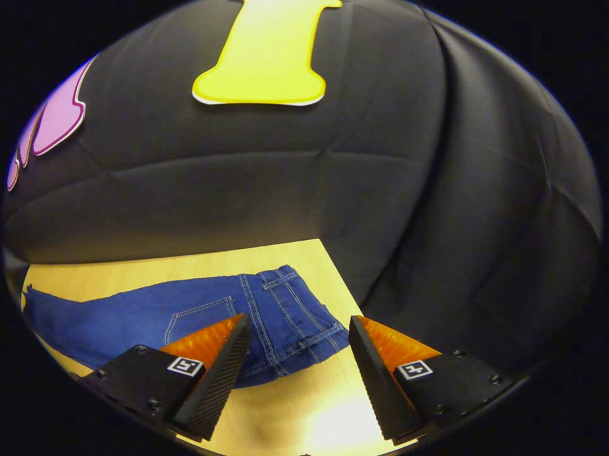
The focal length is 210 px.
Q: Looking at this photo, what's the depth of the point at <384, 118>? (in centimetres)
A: 28.4
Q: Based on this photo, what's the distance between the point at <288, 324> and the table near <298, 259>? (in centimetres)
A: 16.1
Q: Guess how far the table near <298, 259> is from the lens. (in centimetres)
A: 36.3
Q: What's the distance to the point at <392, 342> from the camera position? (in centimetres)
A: 9.1
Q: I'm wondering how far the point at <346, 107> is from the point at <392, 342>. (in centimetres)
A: 31.8
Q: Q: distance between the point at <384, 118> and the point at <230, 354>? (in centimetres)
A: 39.1
